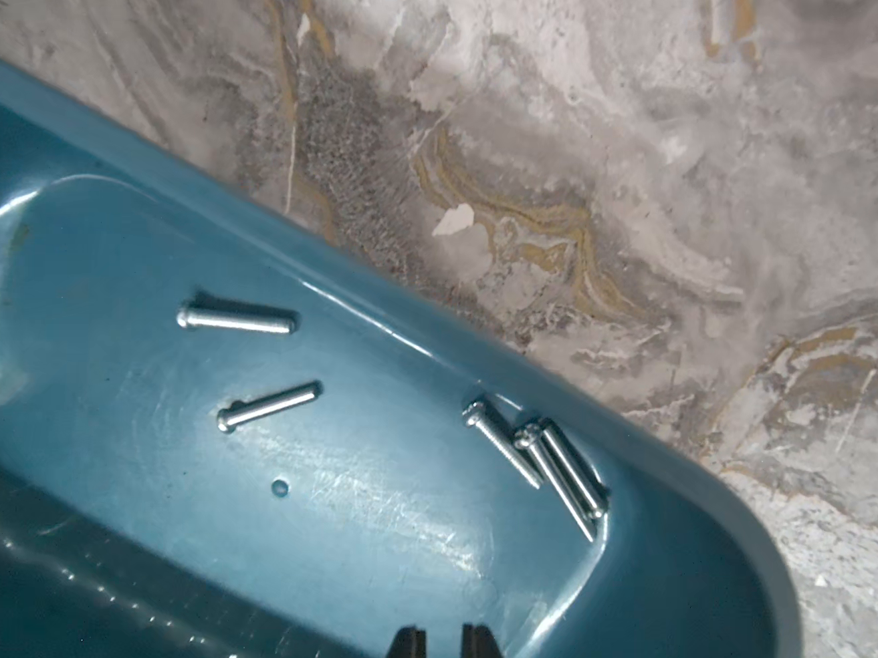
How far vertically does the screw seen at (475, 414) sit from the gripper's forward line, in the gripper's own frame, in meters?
Moving 0.019 metres up aligns it.

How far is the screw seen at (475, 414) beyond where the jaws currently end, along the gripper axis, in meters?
0.061 metres or so.

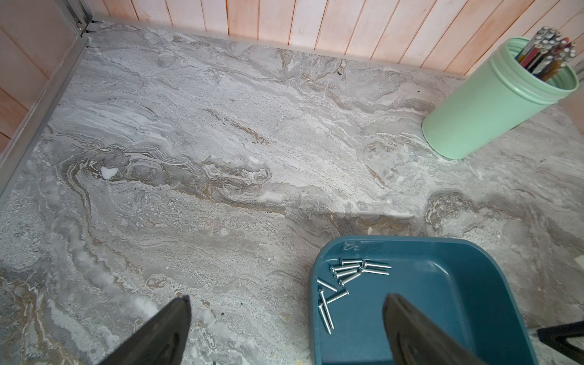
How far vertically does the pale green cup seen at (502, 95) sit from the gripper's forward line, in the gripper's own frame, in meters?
Moving 0.065 metres up aligns it.

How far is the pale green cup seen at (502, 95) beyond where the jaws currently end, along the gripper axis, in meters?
0.249 metres or so.

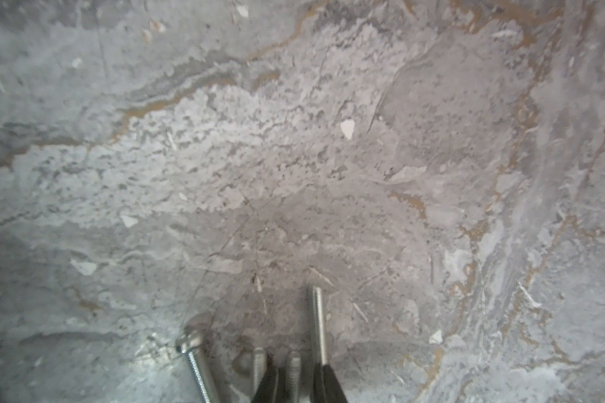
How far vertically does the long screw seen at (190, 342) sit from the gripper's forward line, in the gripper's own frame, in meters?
Moving 0.011 metres up aligns it.

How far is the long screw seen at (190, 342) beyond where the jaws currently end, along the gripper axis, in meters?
0.005 metres or so.

